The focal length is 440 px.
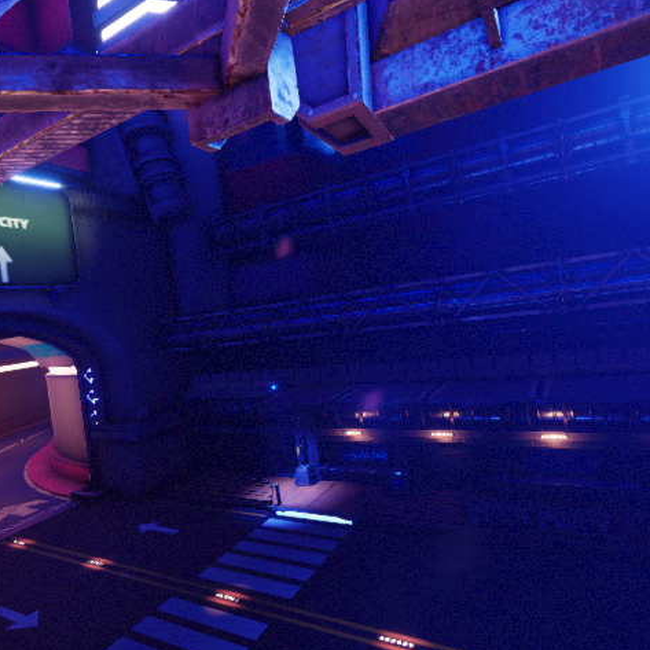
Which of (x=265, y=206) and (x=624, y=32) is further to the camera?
(x=265, y=206)

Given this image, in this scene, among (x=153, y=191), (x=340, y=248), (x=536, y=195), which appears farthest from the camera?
(x=536, y=195)

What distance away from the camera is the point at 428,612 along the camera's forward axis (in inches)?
563

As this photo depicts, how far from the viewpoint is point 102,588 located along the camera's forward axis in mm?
18005

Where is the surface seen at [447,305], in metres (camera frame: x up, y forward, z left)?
(0.91, 20.30, -5.62)

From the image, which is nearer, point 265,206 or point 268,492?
point 268,492

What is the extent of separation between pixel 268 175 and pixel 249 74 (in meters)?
31.1

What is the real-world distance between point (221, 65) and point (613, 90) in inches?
1877

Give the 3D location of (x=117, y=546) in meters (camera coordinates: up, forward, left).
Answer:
(-10.70, 21.51, 10.08)

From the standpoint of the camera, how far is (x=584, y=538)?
55.0 ft

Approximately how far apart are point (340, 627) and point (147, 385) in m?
19.8

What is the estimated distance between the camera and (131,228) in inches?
1111

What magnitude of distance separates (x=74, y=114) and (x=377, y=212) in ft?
82.4

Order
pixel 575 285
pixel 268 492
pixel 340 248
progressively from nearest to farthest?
pixel 575 285 < pixel 268 492 < pixel 340 248

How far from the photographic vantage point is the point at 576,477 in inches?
797

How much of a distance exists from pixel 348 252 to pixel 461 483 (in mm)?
19418

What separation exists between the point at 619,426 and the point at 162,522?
22649mm

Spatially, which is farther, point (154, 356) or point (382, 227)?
point (382, 227)

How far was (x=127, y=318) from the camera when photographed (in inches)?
1097

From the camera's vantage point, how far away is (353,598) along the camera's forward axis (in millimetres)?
15434

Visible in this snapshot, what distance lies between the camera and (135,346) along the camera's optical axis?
92.5 feet

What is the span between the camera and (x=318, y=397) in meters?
21.5

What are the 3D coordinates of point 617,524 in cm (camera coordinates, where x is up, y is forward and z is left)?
(-779, 1755, -1147)
